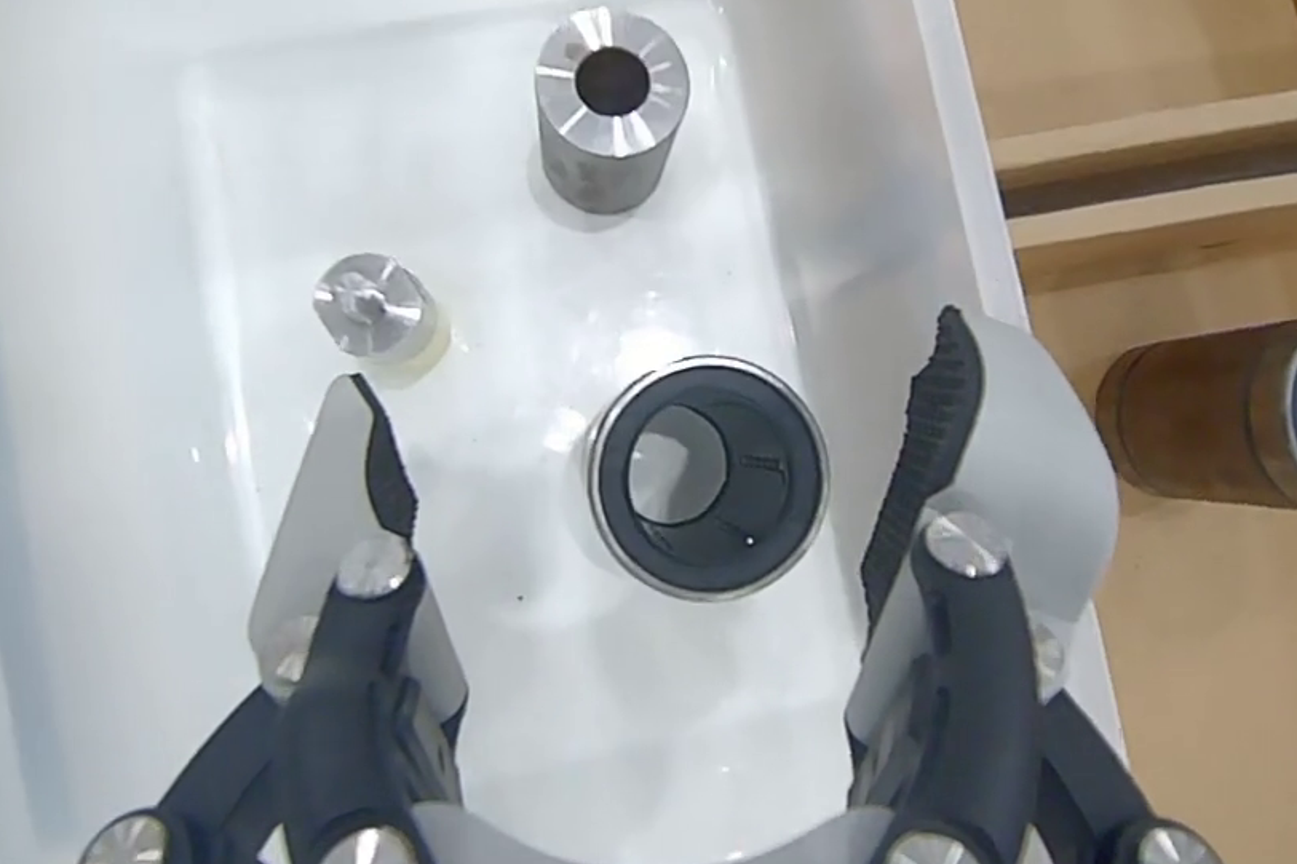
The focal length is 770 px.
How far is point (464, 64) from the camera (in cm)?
23.5
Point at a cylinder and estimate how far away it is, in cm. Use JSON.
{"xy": [1213, 428], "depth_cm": 20.1}
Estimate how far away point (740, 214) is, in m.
0.241
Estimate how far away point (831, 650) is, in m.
0.231
